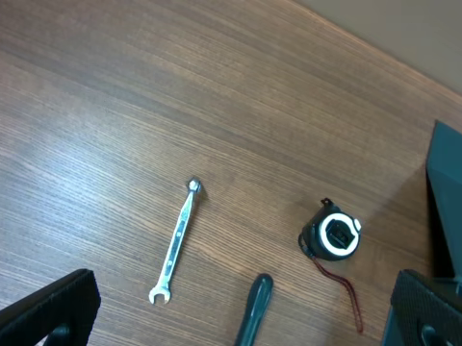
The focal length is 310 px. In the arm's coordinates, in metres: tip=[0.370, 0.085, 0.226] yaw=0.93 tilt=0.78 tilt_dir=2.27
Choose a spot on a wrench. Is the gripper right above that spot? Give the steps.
Wrench: pixel (161, 289)
Where the gripper would land: (192, 273)
Error right in the image: about -0.031 m
Error up in the image: about -0.016 m
Image right, in the arm's axes = (cos(yaw), sin(yaw)) = (cos(0.93), sin(0.93)) = (0.598, 0.802)
Image up, in the arm's axes = (-sin(yaw), cos(yaw)) = (-0.802, 0.598)
Move = error right * image right + error up * image up = -0.031 * (0.598, 0.802) + (-0.016) * (-0.802, 0.598) = (-0.006, -0.034) m
Target = tip + move = (0.370, 0.085) + (-0.006, -0.034) = (0.364, 0.051) m
Distance to move = sqrt((-0.006)^2 + (-0.034)^2) = 0.035 m
Lined up (within 0.02 m)? 0.035 >= 0.02, so no
